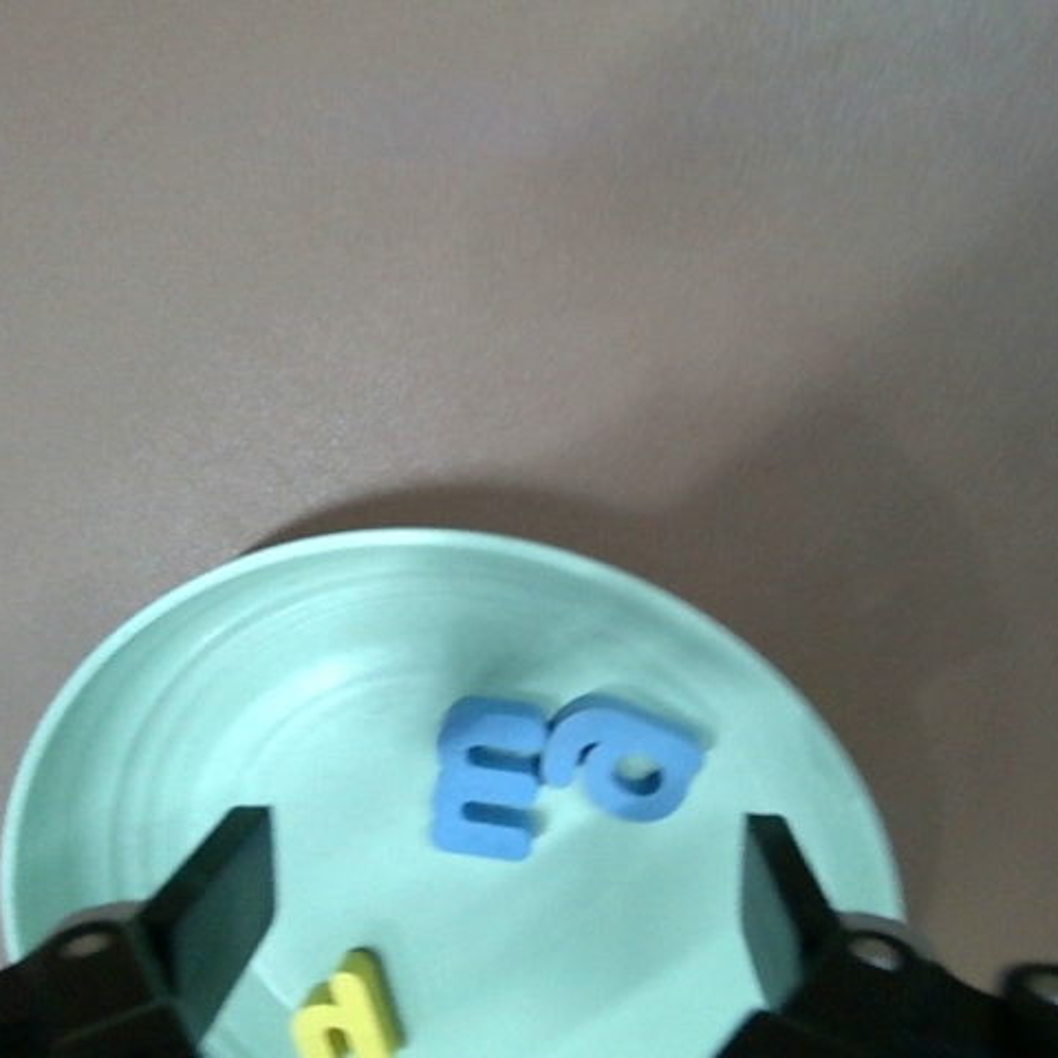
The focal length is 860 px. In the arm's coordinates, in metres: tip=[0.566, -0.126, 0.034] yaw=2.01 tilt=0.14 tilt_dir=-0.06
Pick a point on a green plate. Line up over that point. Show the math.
Green plate: pixel (186, 686)
Going straight down, the gripper lands at: (528, 781)
Error right in the picture ≈ -0.079 m
Error up in the picture ≈ 0.022 m
Picture right, in the arm's axes = (cos(yaw), sin(yaw)) = (cos(2.01), sin(2.01)) = (-0.425, 0.905)
Picture up, in the arm's axes = (-sin(yaw), cos(yaw)) = (-0.905, -0.425)
Move = error right × picture right + error up × picture up = -0.079 × (-0.425, 0.905) + 0.022 × (-0.905, -0.425) = (0.014, -0.081) m
Goal = tip + move = (0.566, -0.126) + (0.014, -0.081) = (0.580, -0.207) m
Distance to move = √(0.014² + (-0.081)²) = 0.082 m
Lined up to begin with (within 0.02 m)? 0.082 ≥ 0.02, so no
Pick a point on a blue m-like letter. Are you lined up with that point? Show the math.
Blue m-like letter: pixel (486, 776)
Going straight down, the gripper lands at: (528, 781)
Error right in the picture ≈ -0.010 m
Error up in the picture ≈ 0.002 m
Picture right, in the arm's axes = (cos(yaw), sin(yaw)) = (cos(2.01), sin(2.01)) = (-0.425, 0.905)
Picture up, in the arm's axes = (-sin(yaw), cos(yaw)) = (-0.905, -0.425)
Move = error right × picture right + error up × picture up = -0.010 × (-0.425, 0.905) + 0.002 × (-0.905, -0.425) = (0.002, -0.010) m
Goal = tip + move = (0.566, -0.126) + (0.002, -0.010) = (0.568, -0.136) m
Distance to move = √(0.002² + (-0.010)²) = 0.010 m
Lined up (within 0.02 m)? 0.010 < 0.02, so yes
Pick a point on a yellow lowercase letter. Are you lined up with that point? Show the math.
Yellow lowercase letter: pixel (349, 1017)
Going straight down, the gripper lands at: (528, 781)
Error right in the picture ≈ -0.048 m
Error up in the picture ≈ -0.066 m
Picture right, in the arm's axes = (cos(yaw), sin(yaw)) = (cos(2.01), sin(2.01)) = (-0.425, 0.905)
Picture up, in the arm's axes = (-sin(yaw), cos(yaw)) = (-0.905, -0.425)
Move = error right × picture right + error up × picture up = -0.048 × (-0.425, 0.905) + (-0.066) × (-0.905, -0.425) = (0.080, -0.015) m
Goal = tip + move = (0.566, -0.126) + (0.080, -0.015) = (0.646, -0.141) m
Distance to move = √(0.080² + (-0.015)²) = 0.081 m
Lined up (within 0.02 m)? 0.081 ≥ 0.02, so no
